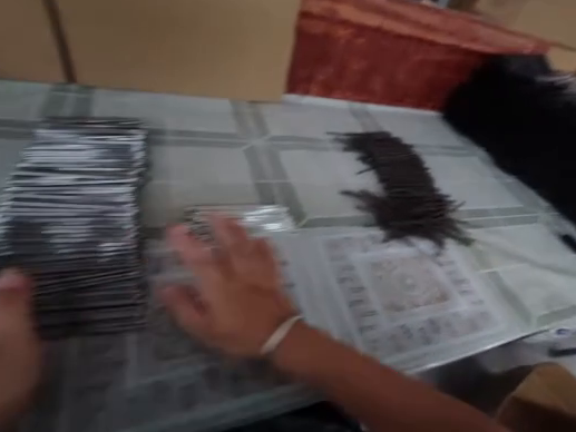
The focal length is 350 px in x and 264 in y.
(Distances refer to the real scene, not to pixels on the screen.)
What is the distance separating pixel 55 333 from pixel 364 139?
0.587 m

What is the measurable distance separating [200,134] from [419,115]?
0.547 metres

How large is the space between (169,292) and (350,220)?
10.87 inches

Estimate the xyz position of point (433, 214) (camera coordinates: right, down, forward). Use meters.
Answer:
(0.242, -0.003, 0.556)

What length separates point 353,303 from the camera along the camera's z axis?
0.421 m

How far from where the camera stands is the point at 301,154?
629mm

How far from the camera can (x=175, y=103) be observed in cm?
66.3

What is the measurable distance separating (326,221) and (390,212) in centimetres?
11.4

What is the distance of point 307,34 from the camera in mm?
634

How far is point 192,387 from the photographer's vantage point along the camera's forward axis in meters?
0.339

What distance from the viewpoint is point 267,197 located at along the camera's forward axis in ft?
1.750

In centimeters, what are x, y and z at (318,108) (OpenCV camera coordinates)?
(7.1, -32.6, 79.3)

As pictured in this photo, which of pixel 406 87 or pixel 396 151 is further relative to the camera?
pixel 406 87

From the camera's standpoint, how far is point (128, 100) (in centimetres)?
63.1

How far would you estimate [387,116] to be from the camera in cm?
80.7

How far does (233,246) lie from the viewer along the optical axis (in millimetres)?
351

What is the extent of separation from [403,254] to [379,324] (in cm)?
13.7

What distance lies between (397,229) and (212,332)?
31.9cm

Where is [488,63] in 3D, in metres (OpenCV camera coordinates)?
(0.456, -0.465, 0.712)
